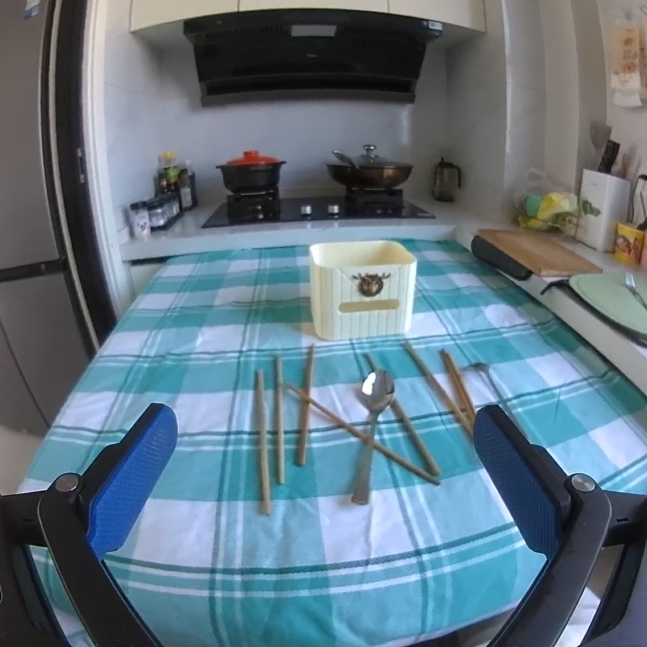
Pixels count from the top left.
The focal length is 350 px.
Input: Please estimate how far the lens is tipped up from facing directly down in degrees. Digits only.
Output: 60
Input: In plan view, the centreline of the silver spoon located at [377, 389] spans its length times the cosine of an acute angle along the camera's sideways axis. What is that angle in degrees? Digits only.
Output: 82
